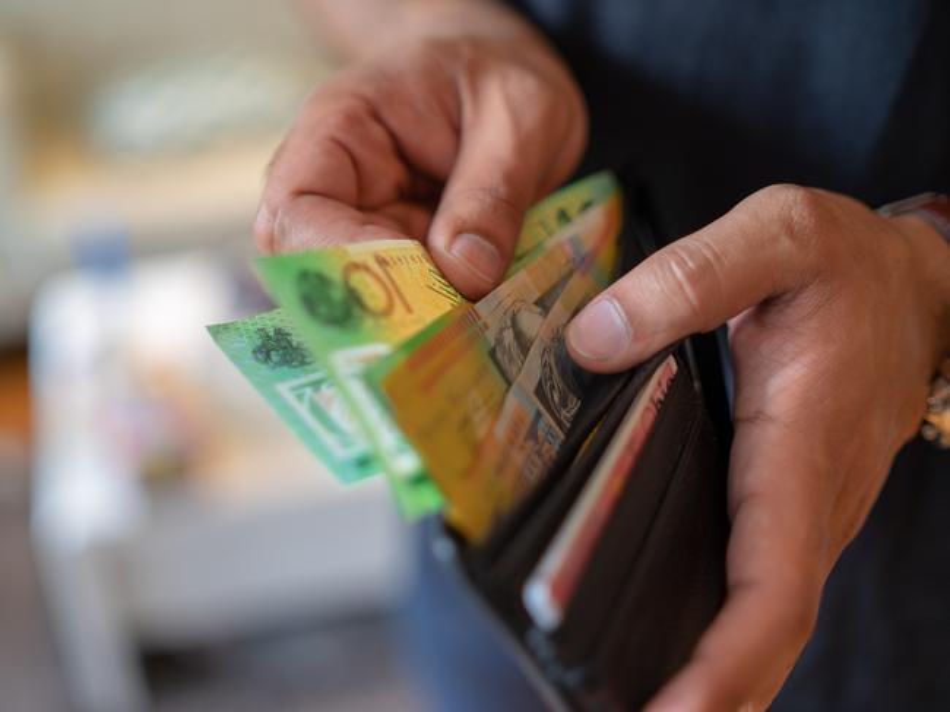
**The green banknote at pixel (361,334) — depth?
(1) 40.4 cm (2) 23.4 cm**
1

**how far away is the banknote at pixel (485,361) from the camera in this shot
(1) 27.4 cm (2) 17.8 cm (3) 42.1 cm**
3

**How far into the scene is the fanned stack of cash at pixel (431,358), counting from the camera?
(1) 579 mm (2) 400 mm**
2

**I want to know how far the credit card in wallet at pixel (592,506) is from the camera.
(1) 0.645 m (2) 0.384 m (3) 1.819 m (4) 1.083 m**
2

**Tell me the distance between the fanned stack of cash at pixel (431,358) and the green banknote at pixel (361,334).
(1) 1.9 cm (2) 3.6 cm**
1

